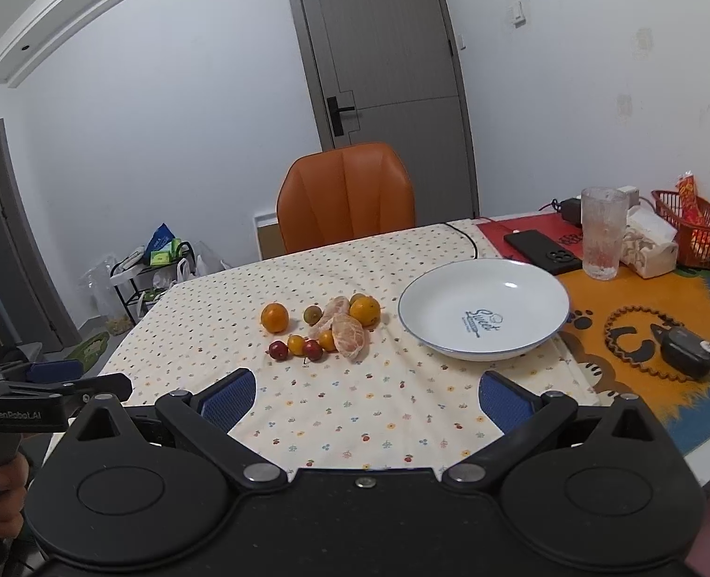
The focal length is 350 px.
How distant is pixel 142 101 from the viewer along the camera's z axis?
1.697 metres

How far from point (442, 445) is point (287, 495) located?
258mm

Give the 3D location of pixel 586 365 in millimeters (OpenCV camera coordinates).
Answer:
(246, 82, 308)

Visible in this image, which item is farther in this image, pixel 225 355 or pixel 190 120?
pixel 190 120

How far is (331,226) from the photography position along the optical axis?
123.6 cm

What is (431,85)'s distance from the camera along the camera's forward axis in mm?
1758

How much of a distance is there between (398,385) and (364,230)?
929 millimetres

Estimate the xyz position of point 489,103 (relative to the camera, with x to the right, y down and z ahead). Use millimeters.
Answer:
(661, -920, 1465)

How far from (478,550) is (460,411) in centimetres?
28.9

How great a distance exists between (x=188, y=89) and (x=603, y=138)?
2.123 metres

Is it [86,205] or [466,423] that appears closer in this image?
[466,423]

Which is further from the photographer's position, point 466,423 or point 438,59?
point 438,59

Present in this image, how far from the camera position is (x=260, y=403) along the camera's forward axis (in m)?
0.371

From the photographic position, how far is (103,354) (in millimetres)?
2036

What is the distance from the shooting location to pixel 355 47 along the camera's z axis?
5.405 feet

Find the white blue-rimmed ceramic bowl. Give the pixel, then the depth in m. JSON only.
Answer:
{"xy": [484, 307], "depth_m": 0.432}

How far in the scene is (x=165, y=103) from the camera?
1723 mm

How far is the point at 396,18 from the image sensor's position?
5.116 feet
